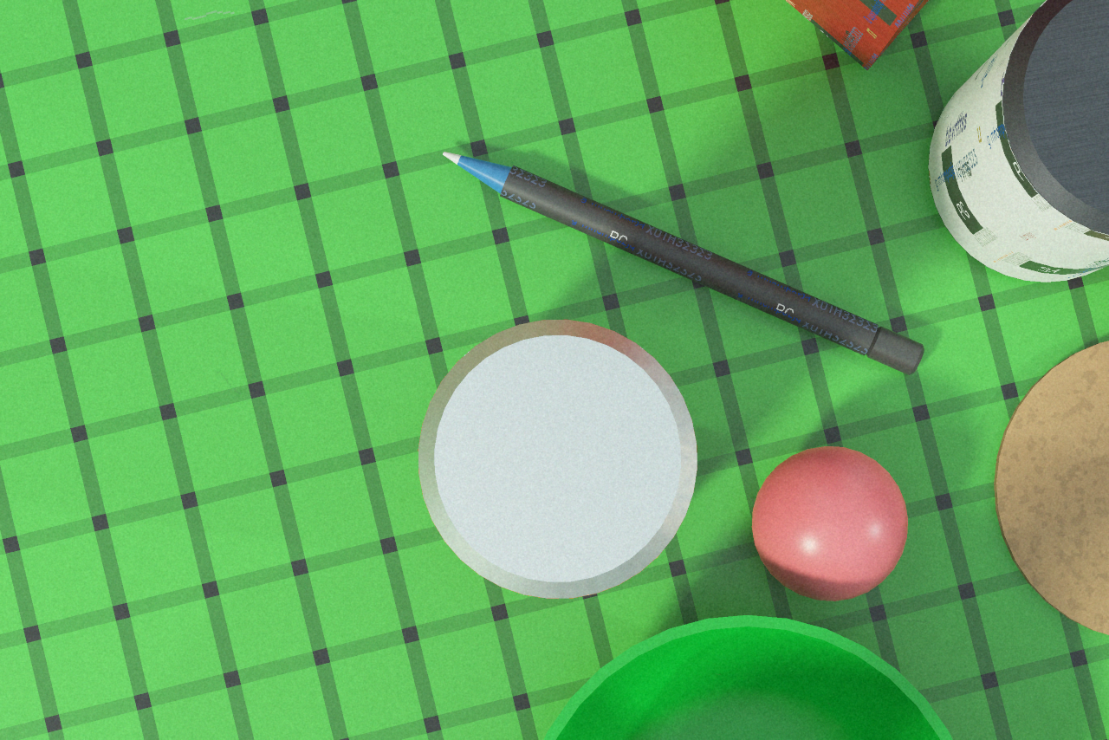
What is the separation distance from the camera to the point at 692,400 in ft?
2.23

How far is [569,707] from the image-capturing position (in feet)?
2.05

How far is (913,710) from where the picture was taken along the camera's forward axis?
0.63 meters

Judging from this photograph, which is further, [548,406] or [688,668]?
[688,668]

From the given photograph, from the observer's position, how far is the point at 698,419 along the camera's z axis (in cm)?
67.9

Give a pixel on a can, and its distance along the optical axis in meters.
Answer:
(557, 458), 0.557 meters

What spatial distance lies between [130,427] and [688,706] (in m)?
0.18

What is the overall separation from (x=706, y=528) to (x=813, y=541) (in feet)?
0.16

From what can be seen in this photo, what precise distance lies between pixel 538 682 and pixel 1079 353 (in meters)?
0.18

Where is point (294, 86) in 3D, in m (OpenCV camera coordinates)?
(-0.075, -0.082, 0.684)

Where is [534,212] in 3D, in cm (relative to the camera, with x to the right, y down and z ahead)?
(-0.6, -4.5, 68.2)

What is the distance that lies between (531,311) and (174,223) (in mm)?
106

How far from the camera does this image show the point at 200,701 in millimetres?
675

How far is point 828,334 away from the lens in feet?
2.21

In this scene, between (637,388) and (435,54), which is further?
(435,54)

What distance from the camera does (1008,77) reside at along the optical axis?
1.852 ft

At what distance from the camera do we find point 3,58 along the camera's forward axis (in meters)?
0.69
